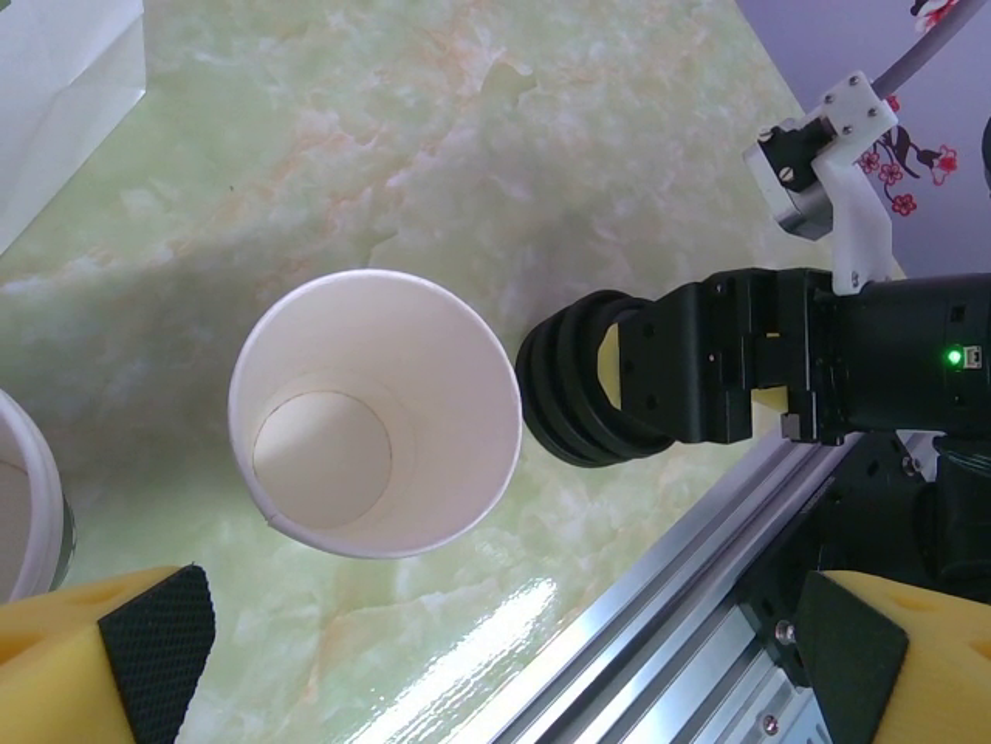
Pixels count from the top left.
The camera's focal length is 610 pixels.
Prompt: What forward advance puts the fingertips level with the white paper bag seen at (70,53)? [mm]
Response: The axial distance from the jaws to the white paper bag seen at (70,53) is 172 millimeters.

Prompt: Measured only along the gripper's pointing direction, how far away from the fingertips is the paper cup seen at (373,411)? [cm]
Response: Counting only the direction the gripper points, the paper cup seen at (373,411) is ahead of the jaw tips by 17.0 centimeters.

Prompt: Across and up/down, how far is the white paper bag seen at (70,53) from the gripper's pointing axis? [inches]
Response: Aligning the claw with the white paper bag seen at (70,53) in gripper coordinates takes 6.2 inches left and 2.6 inches up.

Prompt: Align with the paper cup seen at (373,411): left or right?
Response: The paper cup seen at (373,411) lies to the gripper's left.

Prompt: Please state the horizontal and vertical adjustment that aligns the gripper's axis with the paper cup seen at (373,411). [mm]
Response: In the tool frame, pointing the fingers straight at the paper cup seen at (373,411) calls for a shift of 61 millimeters left and 83 millimeters down.

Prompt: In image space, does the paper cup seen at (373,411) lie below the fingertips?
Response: No.

